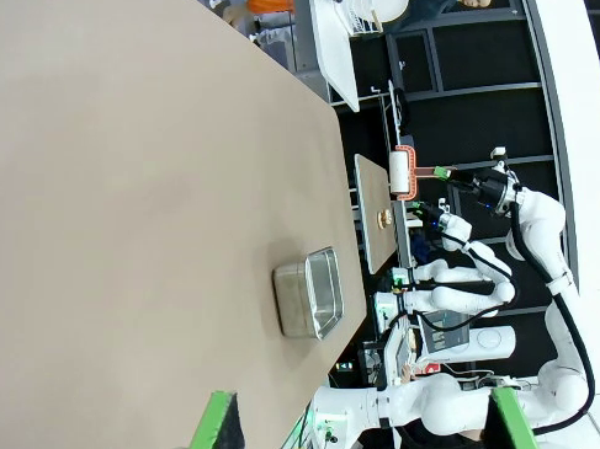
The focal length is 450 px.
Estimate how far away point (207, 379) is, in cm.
42.2
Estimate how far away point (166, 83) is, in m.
0.39
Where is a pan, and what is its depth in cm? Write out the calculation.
Position in the image: (308, 292)
Opposite edges: (303, 258), (314, 338)
Size in pixels = sqrt((314 - 303)**2 + (338 - 258)**2) = 81 px
Actual size ~ 11.4 cm
Distance from the camera = focal length * actual size / size in pixels = 450 * 11.4 / 81 = 63.3 cm
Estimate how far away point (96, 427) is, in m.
0.26
